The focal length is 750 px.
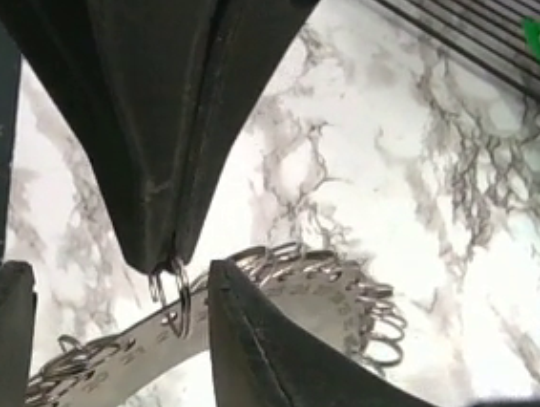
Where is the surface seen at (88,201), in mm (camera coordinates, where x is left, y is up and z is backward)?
(119, 1, -480)

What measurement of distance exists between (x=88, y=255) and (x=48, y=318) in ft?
0.160

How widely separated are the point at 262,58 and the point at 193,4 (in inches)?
0.92

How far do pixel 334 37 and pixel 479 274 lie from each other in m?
0.232

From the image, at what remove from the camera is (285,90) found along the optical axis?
0.564 metres

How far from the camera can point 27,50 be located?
0.474 feet

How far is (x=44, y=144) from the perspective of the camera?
0.507 metres

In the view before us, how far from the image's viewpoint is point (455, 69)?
59.6 cm

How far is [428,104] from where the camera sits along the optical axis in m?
0.570

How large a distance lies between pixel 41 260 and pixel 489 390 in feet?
0.869

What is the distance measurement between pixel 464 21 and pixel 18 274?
565 mm

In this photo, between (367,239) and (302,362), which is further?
(367,239)

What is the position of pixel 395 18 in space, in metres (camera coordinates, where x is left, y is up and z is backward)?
(-0.101, 0.151, -0.631)

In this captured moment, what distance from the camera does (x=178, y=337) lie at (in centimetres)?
18.0

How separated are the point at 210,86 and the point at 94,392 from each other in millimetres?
92

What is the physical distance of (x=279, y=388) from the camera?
0.281 feet

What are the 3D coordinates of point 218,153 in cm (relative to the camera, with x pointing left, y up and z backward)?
(1.0, 0.9, -13.8)

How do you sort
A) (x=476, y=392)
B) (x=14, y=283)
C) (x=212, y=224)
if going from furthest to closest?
(x=212, y=224)
(x=476, y=392)
(x=14, y=283)

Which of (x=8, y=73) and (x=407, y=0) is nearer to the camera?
(x=8, y=73)

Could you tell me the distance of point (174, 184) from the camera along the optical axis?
13.8cm

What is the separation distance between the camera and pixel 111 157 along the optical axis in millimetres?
143

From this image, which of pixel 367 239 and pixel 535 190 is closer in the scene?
pixel 367 239

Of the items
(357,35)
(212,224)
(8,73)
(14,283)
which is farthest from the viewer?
(357,35)
